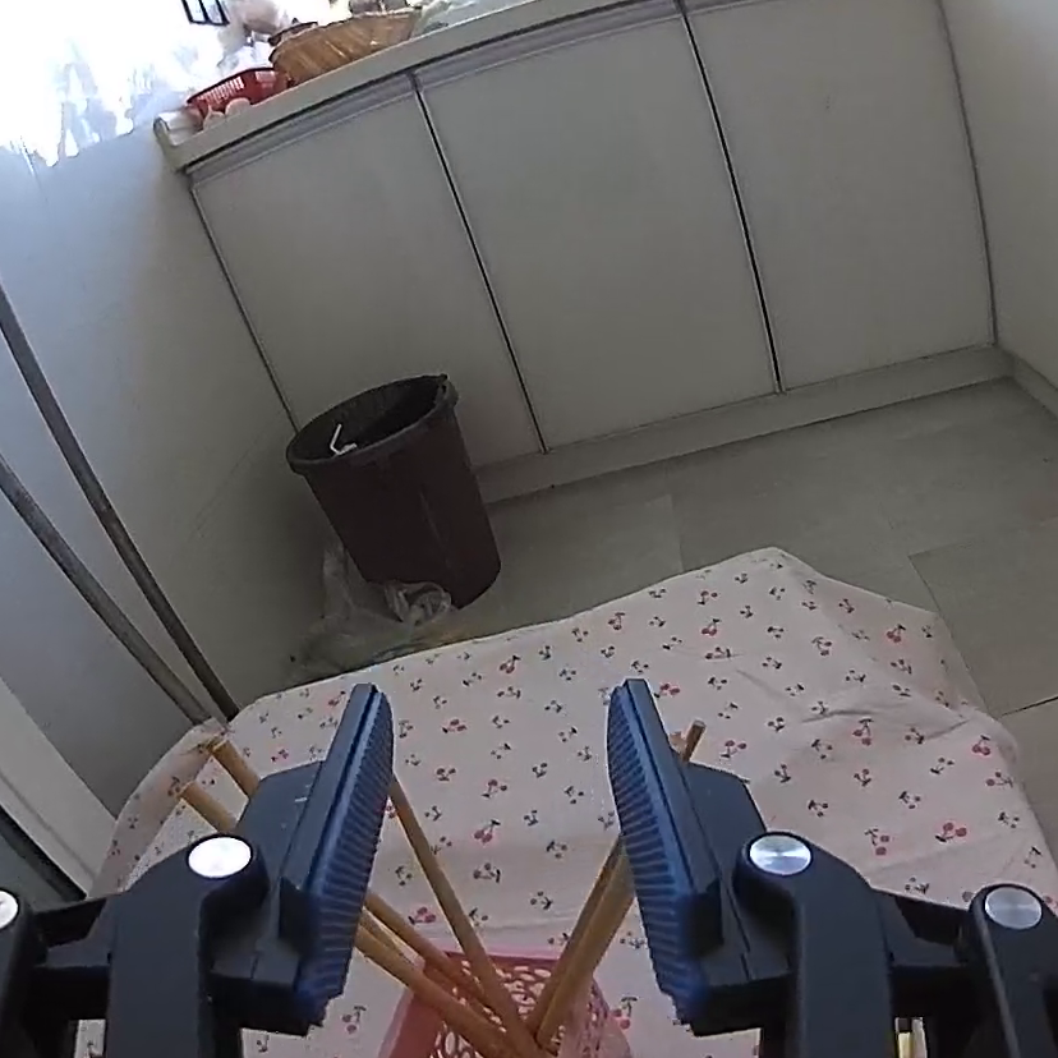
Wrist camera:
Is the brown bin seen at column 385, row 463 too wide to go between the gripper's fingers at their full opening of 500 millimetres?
No.
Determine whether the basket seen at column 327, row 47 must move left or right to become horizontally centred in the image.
right
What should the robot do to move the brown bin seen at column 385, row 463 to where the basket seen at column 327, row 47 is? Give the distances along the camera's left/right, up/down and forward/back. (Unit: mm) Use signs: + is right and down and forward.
[-126, -671, 62]
